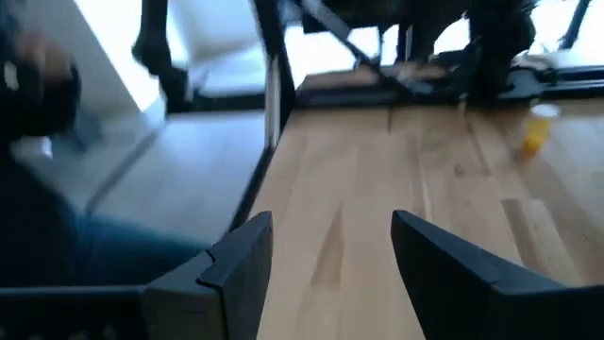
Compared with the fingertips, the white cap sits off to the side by 29.2 cm right.
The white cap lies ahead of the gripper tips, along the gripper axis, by 29.1 cm.
